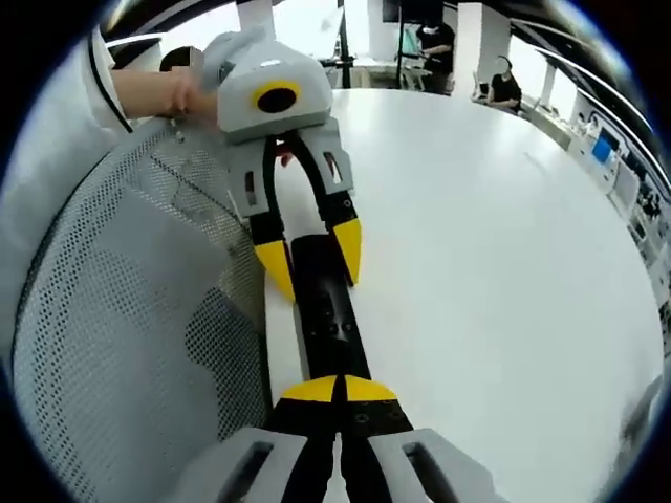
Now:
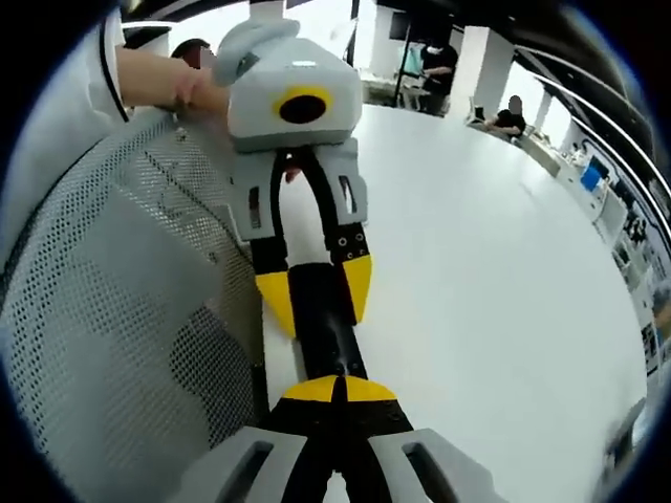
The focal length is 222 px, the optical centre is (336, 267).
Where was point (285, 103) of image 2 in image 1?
[261, 97]
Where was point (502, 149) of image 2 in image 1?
[509, 123]
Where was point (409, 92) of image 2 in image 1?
[411, 73]
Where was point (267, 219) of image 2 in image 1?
[262, 197]
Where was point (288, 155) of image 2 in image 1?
[278, 142]
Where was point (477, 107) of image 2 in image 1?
[482, 83]
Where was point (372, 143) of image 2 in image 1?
[372, 124]
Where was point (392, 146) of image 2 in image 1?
[392, 126]
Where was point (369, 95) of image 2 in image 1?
[372, 80]
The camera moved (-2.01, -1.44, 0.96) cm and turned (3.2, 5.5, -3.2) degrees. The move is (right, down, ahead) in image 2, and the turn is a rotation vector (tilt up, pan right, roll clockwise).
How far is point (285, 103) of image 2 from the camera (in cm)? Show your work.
Match in image 1: (261, 97)
Lens distortion: too large to triangulate
Depth by eye ≈ 8.1 cm
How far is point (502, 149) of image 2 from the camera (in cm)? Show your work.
Match in image 1: (509, 123)
Lens distortion: too large to triangulate
Depth by eye ≈ 56.5 cm
